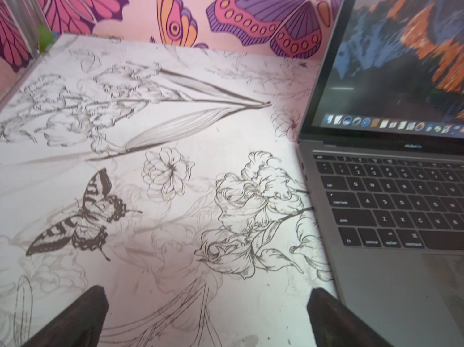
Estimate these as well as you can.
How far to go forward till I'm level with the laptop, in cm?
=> ~18.8 cm
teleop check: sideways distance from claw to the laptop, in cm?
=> 24.4 cm to the right
